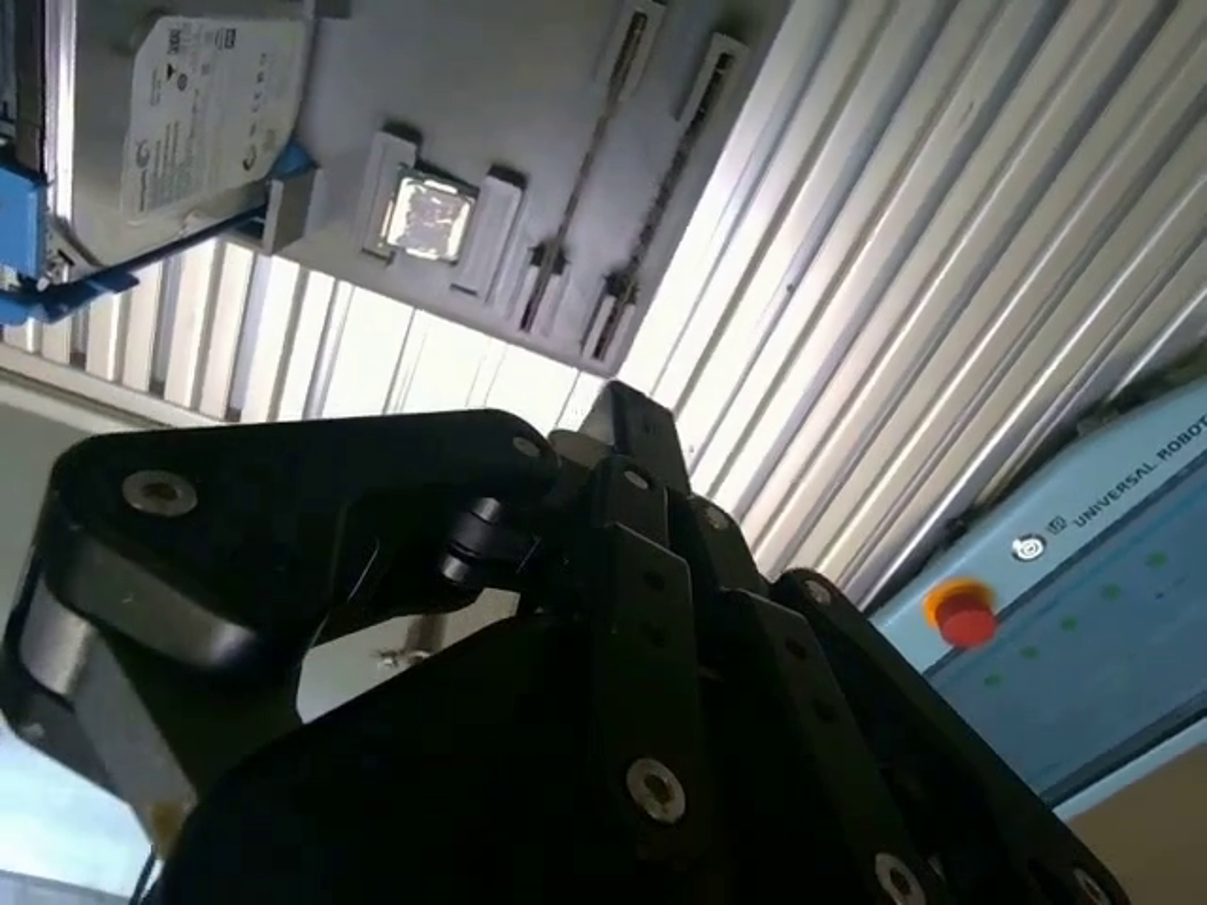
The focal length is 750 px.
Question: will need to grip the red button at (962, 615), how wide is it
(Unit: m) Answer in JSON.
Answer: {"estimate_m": 0.034}

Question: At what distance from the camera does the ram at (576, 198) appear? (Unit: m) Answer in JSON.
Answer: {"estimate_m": 0.328}

